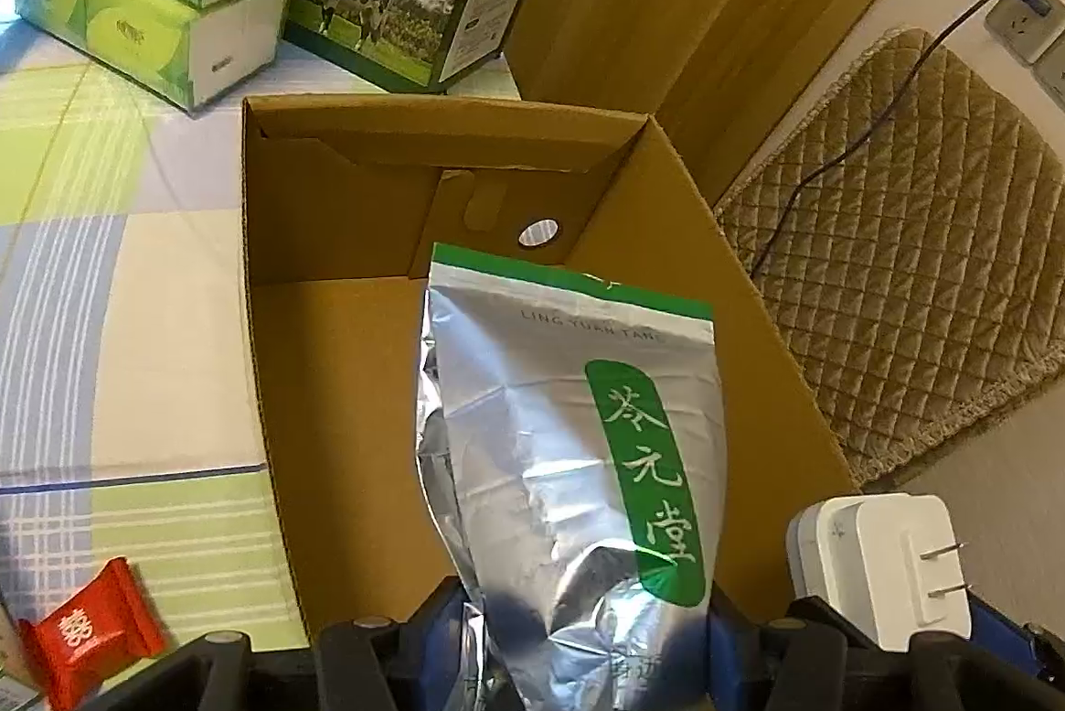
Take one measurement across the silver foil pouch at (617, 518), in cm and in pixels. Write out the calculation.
Physical size: about 6.0 cm
Endpoints: (429, 508), (722, 524)
Size in the image = sqrt((722 - 429)^2 + (524 - 508)^2) = 293 px
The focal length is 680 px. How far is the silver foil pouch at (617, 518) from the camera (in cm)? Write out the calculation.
Distance from the camera = focal length * physical size / size in the image = 680 * 6.0 / 293 = 13.9 cm
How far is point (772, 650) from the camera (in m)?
0.103
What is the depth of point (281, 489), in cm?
30.0
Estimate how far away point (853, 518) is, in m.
0.194
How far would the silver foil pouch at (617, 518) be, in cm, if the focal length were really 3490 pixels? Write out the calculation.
Distance from the camera = focal length * physical size / size in the image = 3490 * 6.0 / 293 = 71.5 cm
